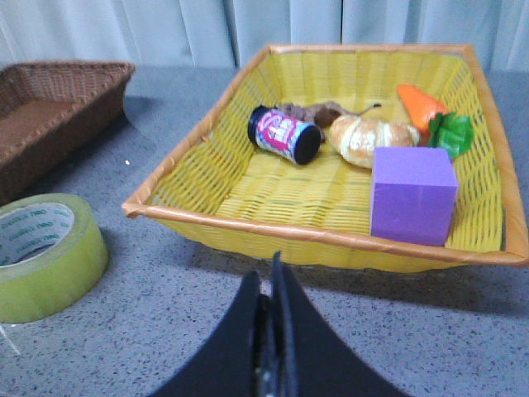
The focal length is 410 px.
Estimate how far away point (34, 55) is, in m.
0.886
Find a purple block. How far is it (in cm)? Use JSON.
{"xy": [414, 188], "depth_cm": 31.4}
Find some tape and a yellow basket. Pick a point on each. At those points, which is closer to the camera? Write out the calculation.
Tape: at (54, 252), depth ≈ 32.3 cm
Yellow basket: at (226, 193), depth ≈ 42.7 cm
Depths: 32.3 < 42.7
Closer to the camera: tape
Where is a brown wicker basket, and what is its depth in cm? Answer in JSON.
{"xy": [58, 103], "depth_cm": 66.9}
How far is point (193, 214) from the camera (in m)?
0.305
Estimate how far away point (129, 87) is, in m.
0.732
